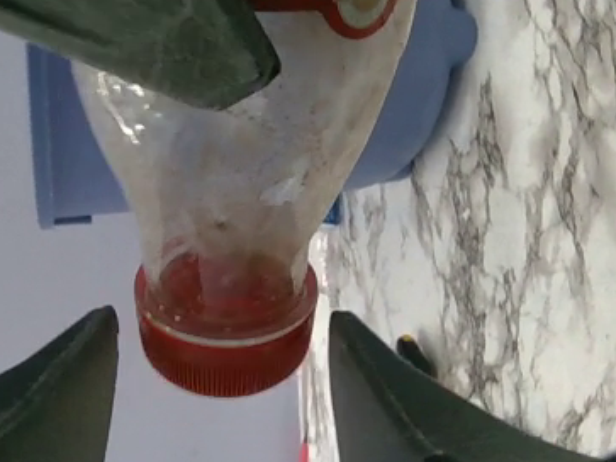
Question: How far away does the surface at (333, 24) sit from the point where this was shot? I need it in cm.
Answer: 9.5 cm.

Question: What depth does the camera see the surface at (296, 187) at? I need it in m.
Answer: 0.113 m.

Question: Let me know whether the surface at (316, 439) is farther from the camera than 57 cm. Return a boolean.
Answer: True

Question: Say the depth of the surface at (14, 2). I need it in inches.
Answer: 3.4 in.

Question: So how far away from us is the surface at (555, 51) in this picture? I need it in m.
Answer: 0.374 m.

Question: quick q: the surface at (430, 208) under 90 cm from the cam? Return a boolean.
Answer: True

